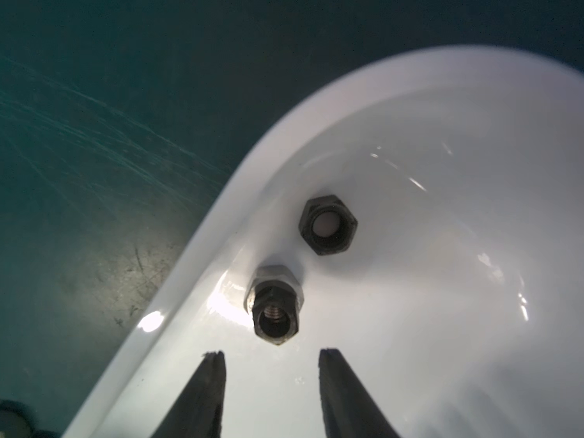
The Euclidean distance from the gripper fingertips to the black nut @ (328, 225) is 0.059 m.
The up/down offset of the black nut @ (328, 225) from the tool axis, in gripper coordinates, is 0.039 m up.
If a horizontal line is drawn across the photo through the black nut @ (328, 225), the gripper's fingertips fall below it.
